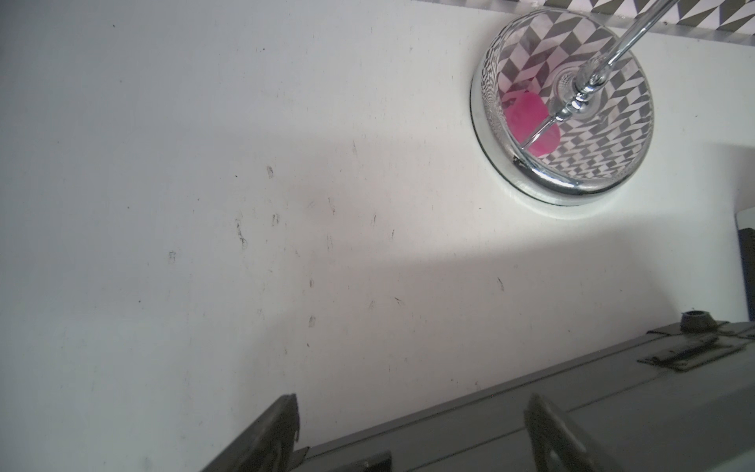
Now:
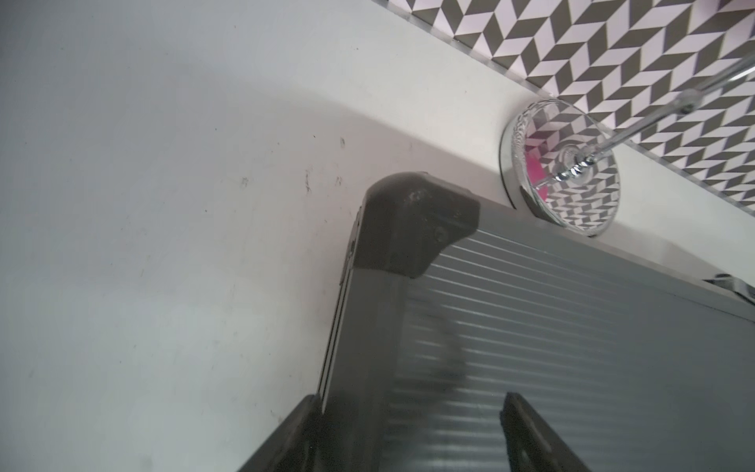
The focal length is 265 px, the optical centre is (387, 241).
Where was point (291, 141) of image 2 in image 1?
[211, 191]
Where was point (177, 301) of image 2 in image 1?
[132, 406]
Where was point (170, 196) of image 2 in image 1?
[99, 298]
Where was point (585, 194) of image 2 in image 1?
[596, 129]
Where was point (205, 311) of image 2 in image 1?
[162, 408]
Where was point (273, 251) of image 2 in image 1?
[218, 323]
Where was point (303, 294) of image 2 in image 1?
[261, 360]
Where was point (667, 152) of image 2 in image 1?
[725, 19]
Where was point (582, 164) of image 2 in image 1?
[585, 90]
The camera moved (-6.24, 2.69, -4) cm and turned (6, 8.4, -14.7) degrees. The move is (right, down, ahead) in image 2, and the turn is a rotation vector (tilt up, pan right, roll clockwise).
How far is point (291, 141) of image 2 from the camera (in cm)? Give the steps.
Match in image 1: (211, 191)
Lens distortion: small
Without the rotation = (211, 191) rotated by (-6, -8.4, 14.7) degrees = (172, 163)
Parallax in x = 172 - 291 = -119 px
Pixels from centre = 172 - 387 = -215 px
Depth = (focal length * move right - pixels from centre * move ahead) / parallax = (265 * (-6.24) - (-215) * (-4)) / (-119) = (-1653.6 - 860) / (-119) = -2513.6 / (-119) = 21.1 cm
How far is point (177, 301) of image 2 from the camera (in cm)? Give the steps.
Match in image 1: (132, 406)
Lens distortion: small, but non-square pixels can throw off triangulation
Depth ~ 16.3 cm
